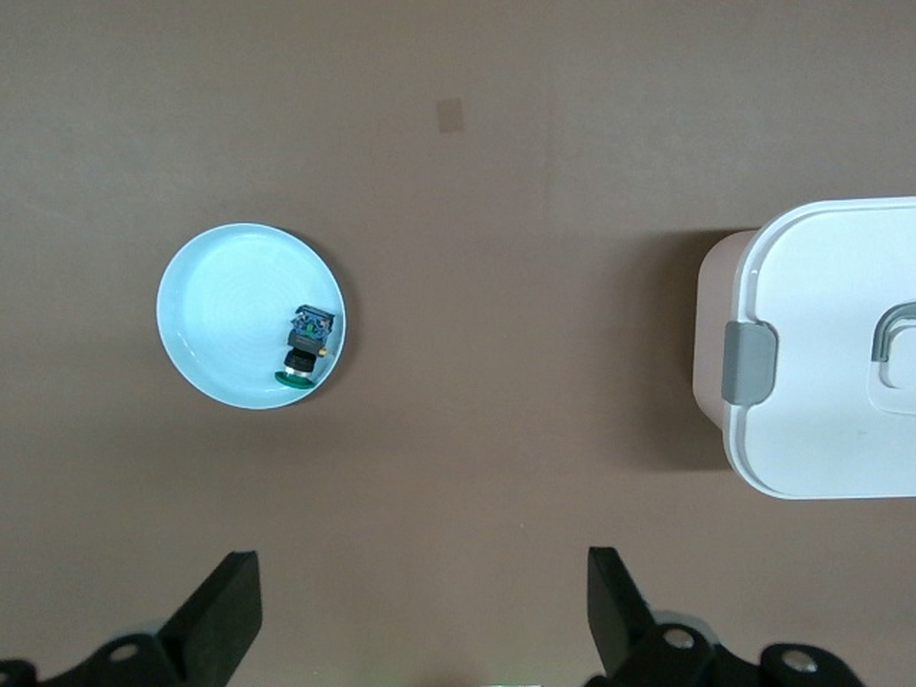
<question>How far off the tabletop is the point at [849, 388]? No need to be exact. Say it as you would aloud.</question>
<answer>Sixteen centimetres</answer>
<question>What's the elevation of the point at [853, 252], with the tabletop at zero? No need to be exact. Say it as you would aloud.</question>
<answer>Sixteen centimetres</answer>
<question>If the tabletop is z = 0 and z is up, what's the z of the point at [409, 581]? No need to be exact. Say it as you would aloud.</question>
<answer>Zero centimetres</answer>
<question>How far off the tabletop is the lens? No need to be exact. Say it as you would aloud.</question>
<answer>Fifty-six centimetres</answer>
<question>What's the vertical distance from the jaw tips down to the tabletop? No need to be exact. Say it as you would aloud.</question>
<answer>Forty-one centimetres</answer>
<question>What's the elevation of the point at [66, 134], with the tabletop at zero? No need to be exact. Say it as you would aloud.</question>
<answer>Zero centimetres</answer>
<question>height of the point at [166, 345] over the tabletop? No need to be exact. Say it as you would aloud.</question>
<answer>Two centimetres</answer>
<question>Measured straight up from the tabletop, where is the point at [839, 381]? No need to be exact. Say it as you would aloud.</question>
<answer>Sixteen centimetres</answer>
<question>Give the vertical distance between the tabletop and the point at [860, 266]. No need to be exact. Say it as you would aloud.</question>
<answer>Sixteen centimetres</answer>
